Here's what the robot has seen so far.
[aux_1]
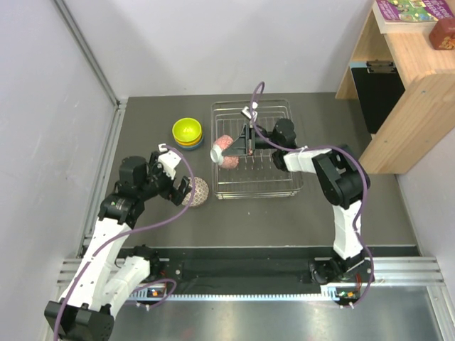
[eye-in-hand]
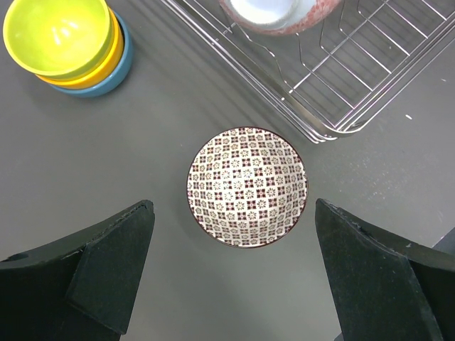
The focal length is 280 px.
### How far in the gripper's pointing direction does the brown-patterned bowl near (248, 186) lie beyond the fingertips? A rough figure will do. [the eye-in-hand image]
0.08 m

